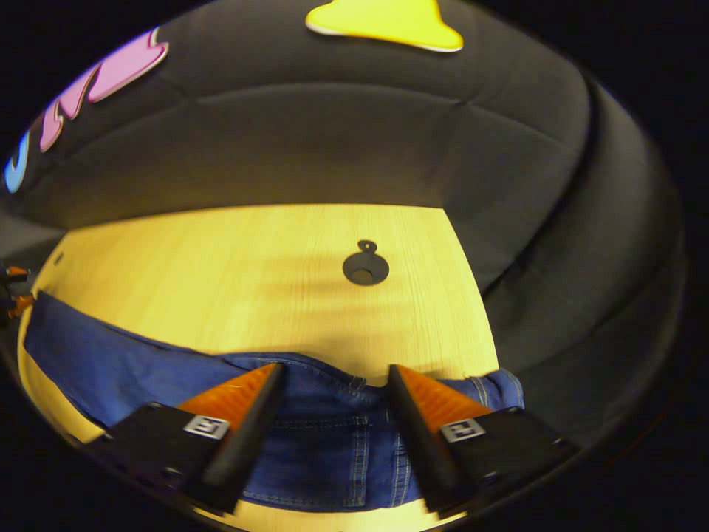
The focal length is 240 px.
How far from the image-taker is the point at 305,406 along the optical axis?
0.133 m

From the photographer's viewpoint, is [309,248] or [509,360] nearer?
[309,248]

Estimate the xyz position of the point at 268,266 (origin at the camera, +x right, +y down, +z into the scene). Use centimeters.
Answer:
(-9.9, 0.0, 26.0)

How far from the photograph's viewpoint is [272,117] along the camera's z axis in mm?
201

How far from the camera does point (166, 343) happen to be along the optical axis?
17.0cm

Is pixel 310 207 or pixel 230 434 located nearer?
pixel 230 434

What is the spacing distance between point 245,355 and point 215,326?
0.186ft

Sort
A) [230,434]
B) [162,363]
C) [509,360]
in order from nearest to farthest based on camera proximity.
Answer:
[230,434] < [162,363] < [509,360]

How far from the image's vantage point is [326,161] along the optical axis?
266 mm

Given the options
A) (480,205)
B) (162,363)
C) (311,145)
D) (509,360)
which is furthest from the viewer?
(509,360)

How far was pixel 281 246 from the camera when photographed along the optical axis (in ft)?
0.940

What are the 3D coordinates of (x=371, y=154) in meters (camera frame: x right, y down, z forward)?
(0.023, -0.156, 0.262)

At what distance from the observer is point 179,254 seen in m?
0.267

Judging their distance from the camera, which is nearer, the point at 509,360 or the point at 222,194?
the point at 222,194

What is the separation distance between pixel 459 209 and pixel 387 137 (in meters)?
0.183

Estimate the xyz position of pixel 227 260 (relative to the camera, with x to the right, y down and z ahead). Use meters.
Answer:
(-0.158, -0.009, 0.263)

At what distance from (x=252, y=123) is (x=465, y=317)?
33.5 centimetres

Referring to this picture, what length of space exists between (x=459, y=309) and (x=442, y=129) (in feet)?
0.780

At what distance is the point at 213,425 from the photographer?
0.055 meters

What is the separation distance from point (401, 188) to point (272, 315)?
0.252 meters

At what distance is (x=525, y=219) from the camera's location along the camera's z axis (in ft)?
1.155

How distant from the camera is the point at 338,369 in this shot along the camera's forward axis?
16.5 centimetres

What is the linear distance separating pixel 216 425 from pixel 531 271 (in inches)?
22.13
